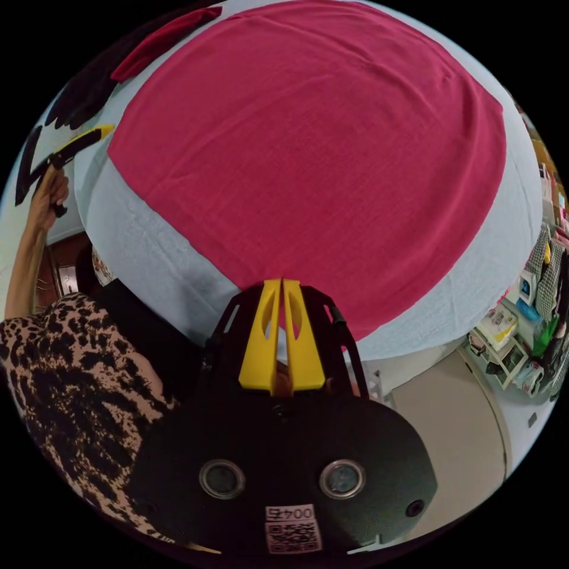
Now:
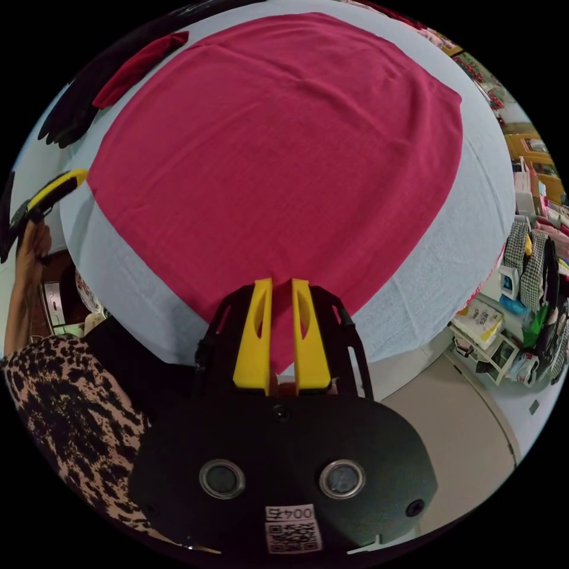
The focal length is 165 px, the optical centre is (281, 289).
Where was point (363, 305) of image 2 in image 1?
[422, 296]
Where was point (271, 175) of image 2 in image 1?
[348, 152]
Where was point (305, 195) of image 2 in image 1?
[382, 179]
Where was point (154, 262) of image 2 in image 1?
[200, 240]
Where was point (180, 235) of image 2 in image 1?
[236, 209]
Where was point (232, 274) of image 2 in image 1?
[298, 255]
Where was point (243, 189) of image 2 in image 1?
[317, 164]
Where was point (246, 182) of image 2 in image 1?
[321, 157]
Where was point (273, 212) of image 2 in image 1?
[350, 192]
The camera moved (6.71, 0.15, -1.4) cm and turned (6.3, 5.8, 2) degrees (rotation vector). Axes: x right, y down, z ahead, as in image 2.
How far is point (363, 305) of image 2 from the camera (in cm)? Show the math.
In image 1: (422, 296)
Lens distortion: too large to triangulate
Estimated depth ~ 22.4 cm
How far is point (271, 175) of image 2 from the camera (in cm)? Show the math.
In image 1: (348, 152)
Lens distortion: too large to triangulate
Estimated depth ~ 17.5 cm
